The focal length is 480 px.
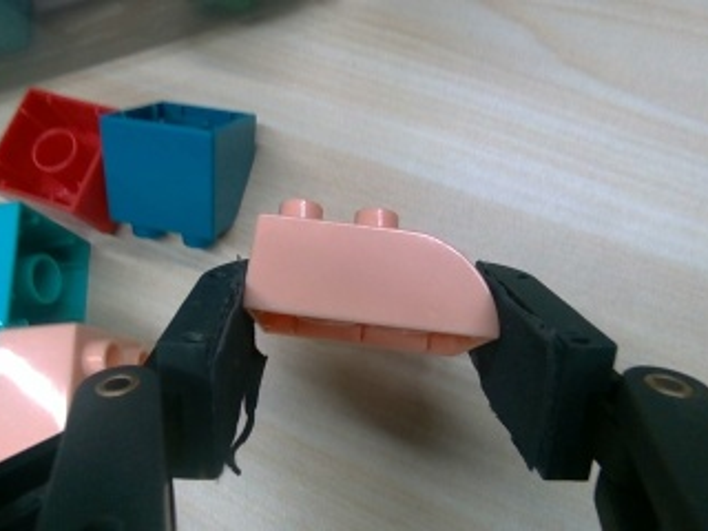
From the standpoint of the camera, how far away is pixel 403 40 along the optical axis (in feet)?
0.522

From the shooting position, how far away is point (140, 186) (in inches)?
4.88

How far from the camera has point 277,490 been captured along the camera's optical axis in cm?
12.1

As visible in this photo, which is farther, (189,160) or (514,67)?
(514,67)

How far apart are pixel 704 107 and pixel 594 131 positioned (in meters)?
0.033

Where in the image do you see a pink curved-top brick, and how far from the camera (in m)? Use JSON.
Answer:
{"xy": [363, 277], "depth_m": 0.083}

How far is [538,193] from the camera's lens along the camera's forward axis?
0.465 ft

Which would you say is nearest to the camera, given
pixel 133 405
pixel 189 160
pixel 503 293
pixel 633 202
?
pixel 133 405

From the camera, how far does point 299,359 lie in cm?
13.0

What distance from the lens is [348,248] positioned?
0.083m

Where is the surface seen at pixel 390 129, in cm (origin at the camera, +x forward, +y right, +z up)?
(15.0, 1.1, 4.2)

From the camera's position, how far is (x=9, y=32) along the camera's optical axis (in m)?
0.134

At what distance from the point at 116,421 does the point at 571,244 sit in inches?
4.83

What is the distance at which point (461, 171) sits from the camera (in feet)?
0.475

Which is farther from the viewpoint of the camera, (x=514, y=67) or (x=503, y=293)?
(x=514, y=67)

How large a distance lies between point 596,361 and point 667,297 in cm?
7.9

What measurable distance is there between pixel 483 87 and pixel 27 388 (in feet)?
0.485

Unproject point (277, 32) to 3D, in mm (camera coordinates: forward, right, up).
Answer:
(162, -26, 80)
